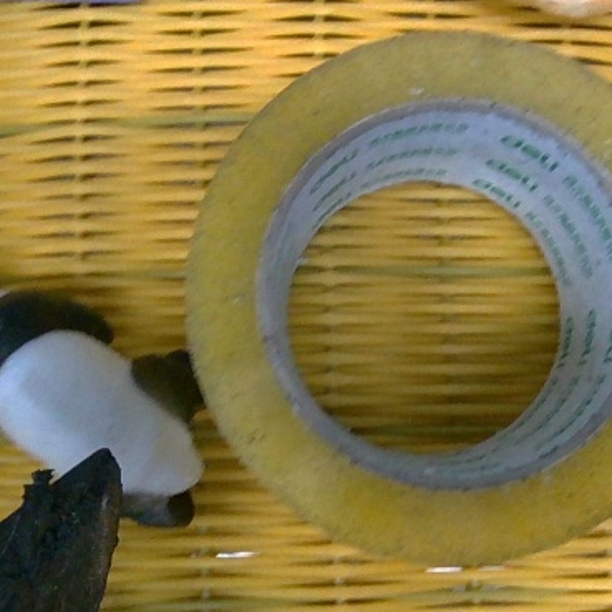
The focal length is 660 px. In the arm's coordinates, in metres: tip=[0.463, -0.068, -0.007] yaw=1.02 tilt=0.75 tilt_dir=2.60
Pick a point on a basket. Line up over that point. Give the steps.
Basket: pixel (35, 146)
Spot straight below the gripper: (381, 484)
Offset right in the image ≈ -0.095 m
Offset up in the image ≈ 0.093 m
Image right, in the arm's axes = (cos(yaw), sin(yaw)) = (cos(1.02), sin(1.02)) = (0.523, 0.852)
Image up, in the arm's axes = (-sin(yaw), cos(yaw)) = (-0.852, 0.523)
Move = offset right × image right + offset up × image up = -0.095 × (0.523, 0.852) + 0.093 × (-0.852, 0.523) = (-0.129, -0.032) m
New position = tip + move = (0.463, -0.068) + (-0.129, -0.032) = (0.334, -0.100) m
Length of the move = √((-0.129)² + (-0.032)²) = 0.133 m
Lined up before moving (within 0.02 m)? 0.133 ≥ 0.02, so no
